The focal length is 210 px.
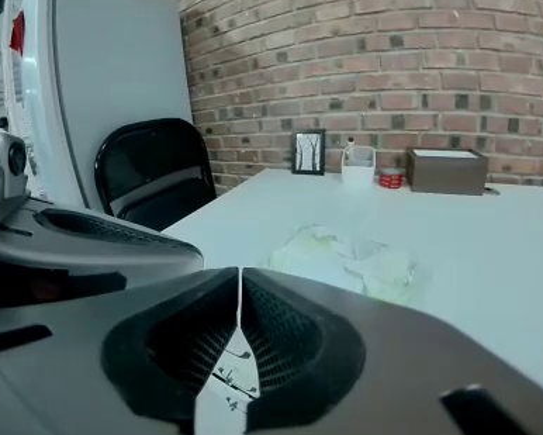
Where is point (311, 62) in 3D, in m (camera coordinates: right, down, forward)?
(0.139, -0.473, 0.548)

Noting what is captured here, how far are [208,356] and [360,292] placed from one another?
0.551 ft

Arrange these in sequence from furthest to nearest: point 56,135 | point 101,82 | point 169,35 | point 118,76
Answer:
point 169,35
point 118,76
point 101,82
point 56,135

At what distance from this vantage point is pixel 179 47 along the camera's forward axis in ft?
1.953

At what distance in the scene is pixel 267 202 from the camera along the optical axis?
54.8 centimetres

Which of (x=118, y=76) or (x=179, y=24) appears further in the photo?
(x=179, y=24)

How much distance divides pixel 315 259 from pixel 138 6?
0.883 metres

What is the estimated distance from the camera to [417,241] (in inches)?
13.85

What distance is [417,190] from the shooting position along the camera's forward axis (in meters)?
0.502

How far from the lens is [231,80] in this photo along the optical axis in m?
0.683

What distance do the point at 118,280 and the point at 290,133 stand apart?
0.710m

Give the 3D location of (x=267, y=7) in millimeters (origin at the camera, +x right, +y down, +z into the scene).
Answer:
(9, -686, 492)

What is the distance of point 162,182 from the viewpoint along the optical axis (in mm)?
665

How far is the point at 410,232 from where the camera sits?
1.232 feet

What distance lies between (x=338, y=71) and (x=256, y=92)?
295mm

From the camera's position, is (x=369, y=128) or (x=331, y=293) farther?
(x=369, y=128)

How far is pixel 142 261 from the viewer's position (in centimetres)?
8.6

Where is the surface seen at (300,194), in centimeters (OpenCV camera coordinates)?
(7.8, -5.9, 57.1)

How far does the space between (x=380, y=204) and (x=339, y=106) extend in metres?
0.331

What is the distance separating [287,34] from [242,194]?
54.2 cm

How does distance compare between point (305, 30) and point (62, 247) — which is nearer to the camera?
point (62, 247)

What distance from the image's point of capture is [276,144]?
2.436 ft

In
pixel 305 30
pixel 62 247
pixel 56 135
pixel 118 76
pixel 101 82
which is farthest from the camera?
pixel 305 30
